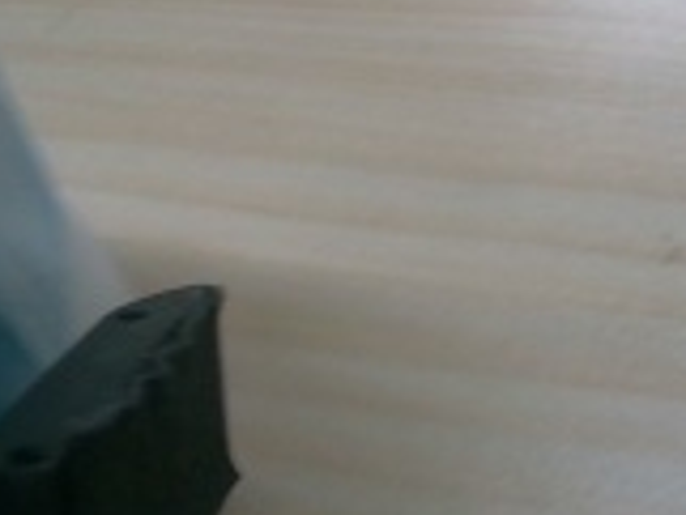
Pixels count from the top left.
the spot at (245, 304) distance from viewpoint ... 15.1 cm
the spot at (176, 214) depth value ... 16.5 cm
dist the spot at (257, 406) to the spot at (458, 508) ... 3.5 cm
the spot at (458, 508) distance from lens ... 12.2 cm
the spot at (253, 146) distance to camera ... 16.8 cm
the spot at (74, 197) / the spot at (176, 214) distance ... 2.2 cm
